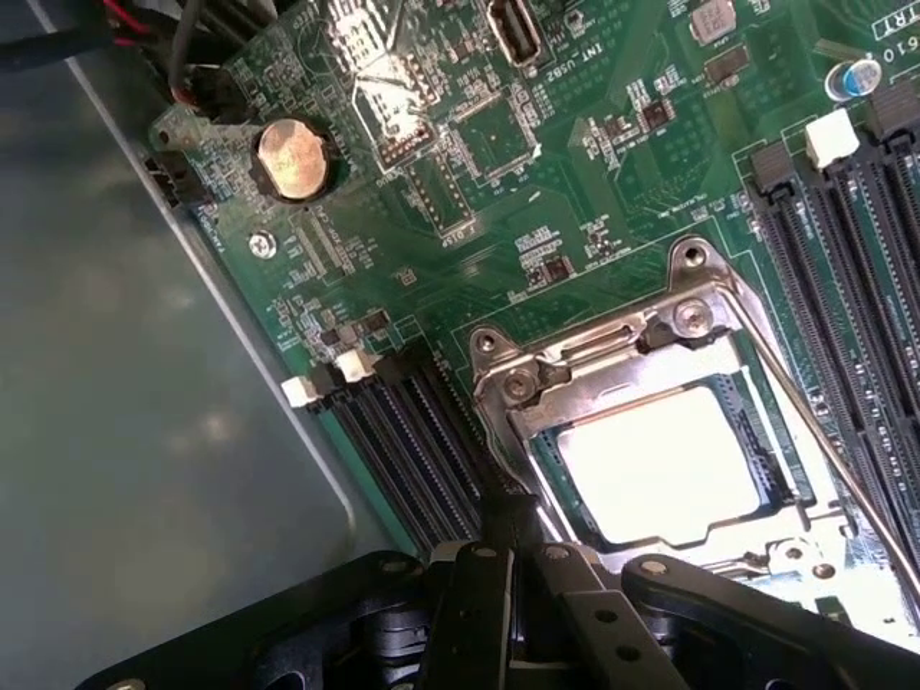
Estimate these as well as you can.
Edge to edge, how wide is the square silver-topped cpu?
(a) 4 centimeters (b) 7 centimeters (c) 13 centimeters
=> a
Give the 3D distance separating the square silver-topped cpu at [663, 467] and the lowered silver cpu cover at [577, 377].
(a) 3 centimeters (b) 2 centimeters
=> a
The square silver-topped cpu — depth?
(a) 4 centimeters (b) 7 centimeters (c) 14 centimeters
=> c
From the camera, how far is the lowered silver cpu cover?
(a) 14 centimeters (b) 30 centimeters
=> a
